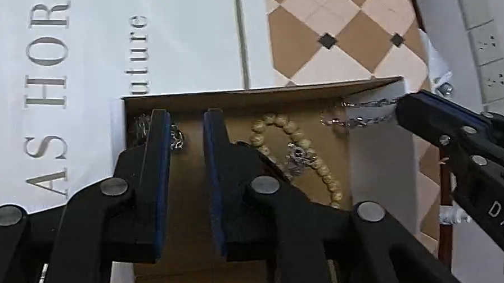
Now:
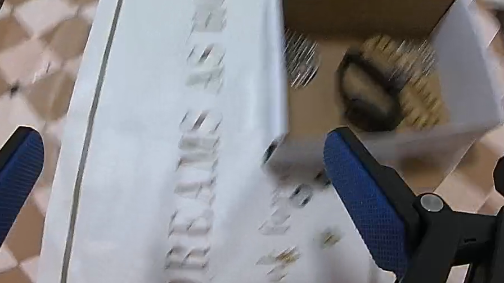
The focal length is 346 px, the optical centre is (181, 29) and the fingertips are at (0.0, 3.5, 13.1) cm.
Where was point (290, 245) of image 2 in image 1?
out of view
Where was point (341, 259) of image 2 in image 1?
out of view
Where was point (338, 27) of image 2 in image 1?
[218, 106]
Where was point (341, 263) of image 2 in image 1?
out of view
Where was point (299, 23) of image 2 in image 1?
[156, 107]
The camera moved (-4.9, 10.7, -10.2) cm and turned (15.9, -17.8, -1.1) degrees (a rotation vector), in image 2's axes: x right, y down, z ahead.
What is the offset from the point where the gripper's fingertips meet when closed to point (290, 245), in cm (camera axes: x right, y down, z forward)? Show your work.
Same point in image 1: out of view, so can't triangulate
Depth by eye ≈ 19.9 cm
Right of the camera ≈ 7.6 cm
Down from the camera ≈ 15.1 cm
Offset = (right, down, depth) − fingertips = (7.6, 15.1, 19.9) − (0.0, 3.5, 13.1) = (7.6, 11.6, 6.8) cm
Between the fingers? no
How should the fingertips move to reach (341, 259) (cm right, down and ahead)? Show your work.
Same point in image 1: out of view, so can't triangulate
Depth by eye ≈ 18.6 cm
Right of the camera ≈ 11.4 cm
Down from the camera ≈ 16.4 cm
Offset = (right, down, depth) − fingertips = (11.4, 16.4, 18.6) − (0.0, 3.5, 13.1) = (11.4, 12.9, 5.5) cm
Between the fingers? no
